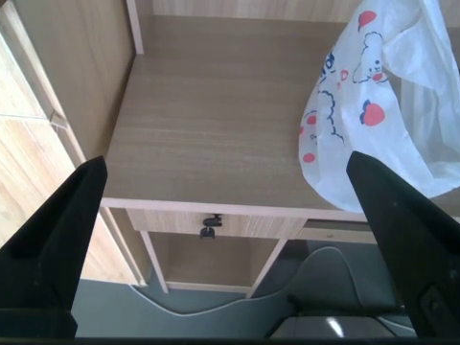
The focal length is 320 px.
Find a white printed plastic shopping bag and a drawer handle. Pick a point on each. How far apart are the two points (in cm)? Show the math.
White printed plastic shopping bag: at (431, 129), depth ≈ 49.9 cm
Drawer handle: at (212, 221), depth ≈ 49.3 cm
Offset in the image plane ≈ 37.5 cm
Depth offset = 49.9 - 49.3 = 0.6 cm
Straight-line distance = sqrt(offset in the image plane^2 + depth offset^2) = sqrt(37.5^2 + 0.6^2) = 37.5 cm
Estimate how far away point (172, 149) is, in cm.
50.2
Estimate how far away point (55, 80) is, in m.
0.37
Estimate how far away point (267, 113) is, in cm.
54.7
